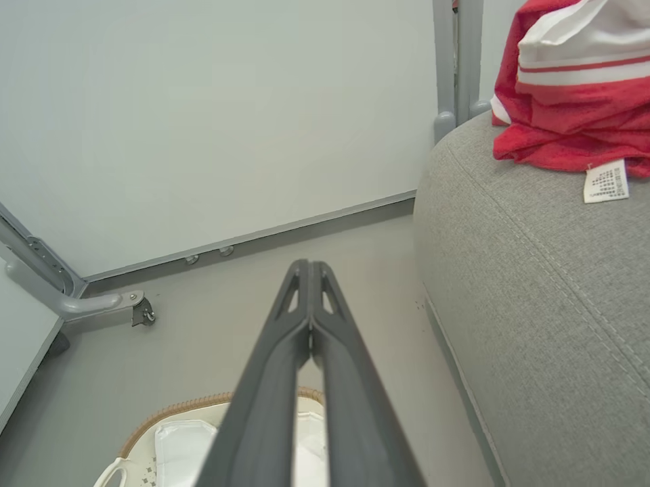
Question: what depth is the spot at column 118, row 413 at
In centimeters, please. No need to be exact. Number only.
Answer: 57

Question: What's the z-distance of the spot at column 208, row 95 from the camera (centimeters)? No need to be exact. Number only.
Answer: 55

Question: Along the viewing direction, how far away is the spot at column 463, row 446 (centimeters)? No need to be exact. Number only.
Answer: 42

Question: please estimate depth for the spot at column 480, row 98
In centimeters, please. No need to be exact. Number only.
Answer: 60

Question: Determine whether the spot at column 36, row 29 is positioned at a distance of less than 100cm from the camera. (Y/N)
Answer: Y

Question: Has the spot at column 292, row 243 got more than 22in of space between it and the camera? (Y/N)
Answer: Y

